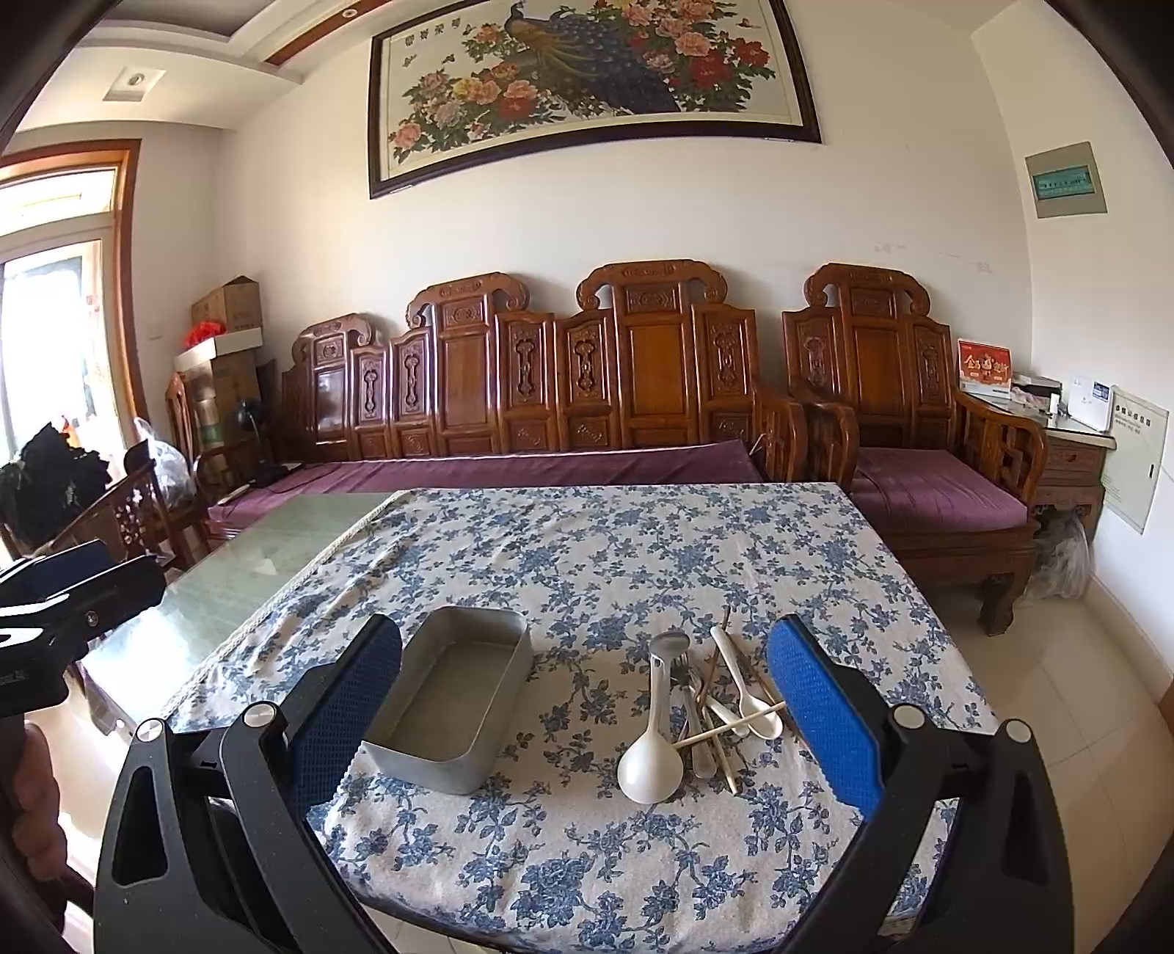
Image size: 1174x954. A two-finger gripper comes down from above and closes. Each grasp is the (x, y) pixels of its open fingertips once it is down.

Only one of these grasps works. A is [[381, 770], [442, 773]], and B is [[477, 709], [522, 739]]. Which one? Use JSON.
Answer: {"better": "B", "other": "too_narrow"}

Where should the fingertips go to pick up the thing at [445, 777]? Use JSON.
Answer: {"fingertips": [[477, 724], [519, 731]]}

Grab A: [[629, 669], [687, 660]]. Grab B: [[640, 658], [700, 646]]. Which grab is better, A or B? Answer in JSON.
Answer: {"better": "B", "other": "slips"}

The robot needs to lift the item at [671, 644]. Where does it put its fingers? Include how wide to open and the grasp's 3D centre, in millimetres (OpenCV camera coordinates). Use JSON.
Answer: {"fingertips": [[641, 650], [696, 653]], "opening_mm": 61, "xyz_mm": [93, 172, 471]}

